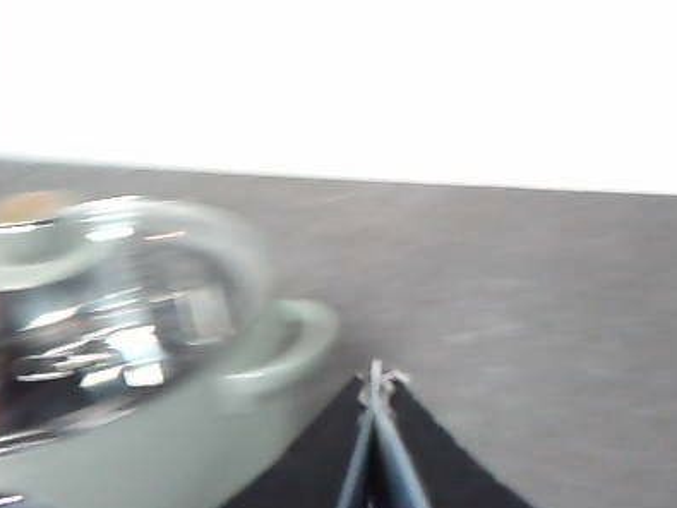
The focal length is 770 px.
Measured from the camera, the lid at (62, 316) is 501 mm away.
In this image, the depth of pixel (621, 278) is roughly 623 mm.
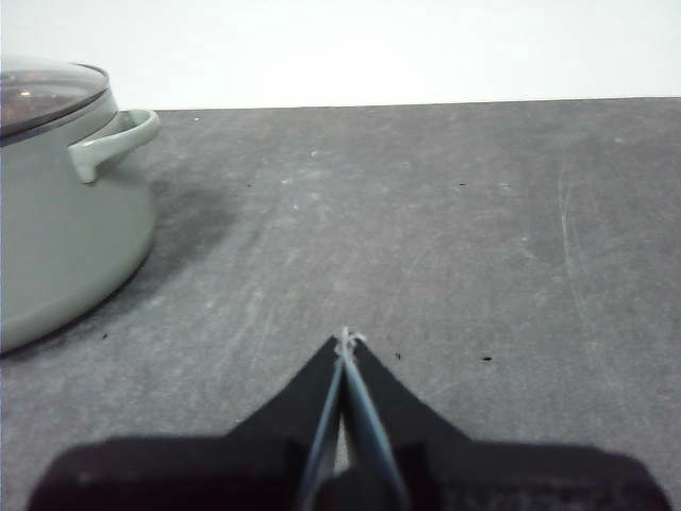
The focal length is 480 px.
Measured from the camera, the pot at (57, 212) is 285 mm away.
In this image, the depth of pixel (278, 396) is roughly 93 mm.
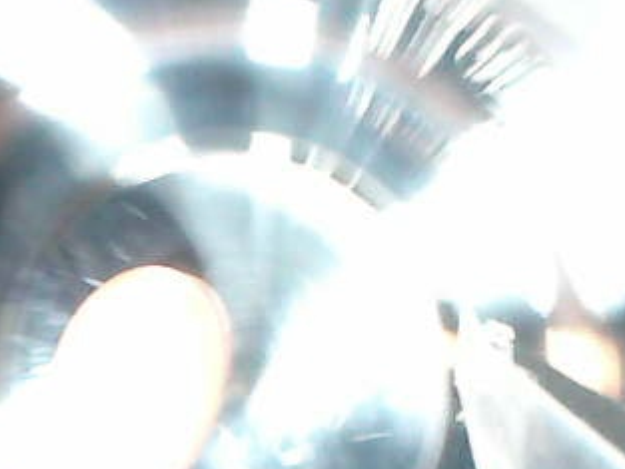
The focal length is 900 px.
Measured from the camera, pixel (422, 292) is 289 mm away.
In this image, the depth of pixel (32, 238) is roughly 263 mm.
